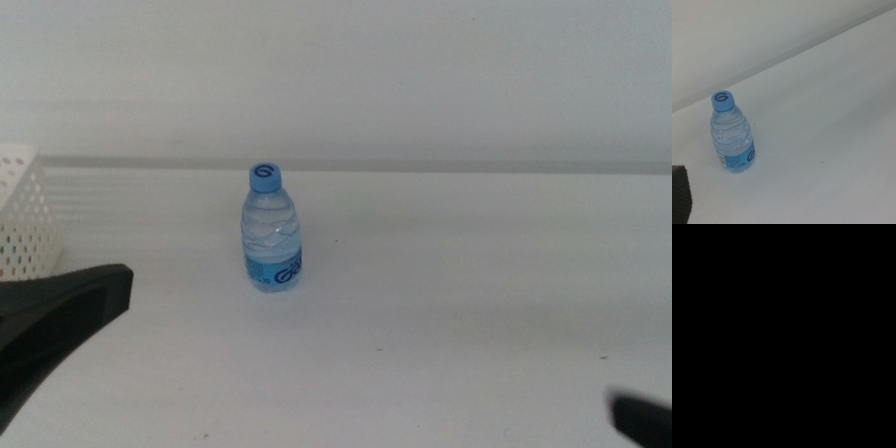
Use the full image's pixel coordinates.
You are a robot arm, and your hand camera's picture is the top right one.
**Question:** The spot at (889,38) or the spot at (860,194): which one is nearer the camera? Tell me briefly.
**Answer:** The spot at (860,194) is closest.

**Question:** Please report the distance between the lens and the bottle seen at (732,133). Tell me briefly.
**Answer:** It's 16.9 inches away.

**Question:** What's the range from the camera to the spot at (708,172)? Tell me briefly.
**Answer:** Depth: 19.8 inches.

**Question:** How far are the bottle seen at (732,133) and the spot at (733,63) from each other? Tell me briefly.
**Answer:** ~11.9 inches

**Question:** The spot at (875,64) is how far from the camera? Tell me briefly.
**Answer:** Looks like 26.3 inches.

**Question:** depth of the spot at (721,134)
Tell me briefly.
**Answer:** The spot at (721,134) sits about 16.8 inches away.

**Question:** Is the spot at (890,169) nearer to the camera than the spot at (733,63), or the other way round? Tell me briefly.
**Answer:** The spot at (890,169), I think.

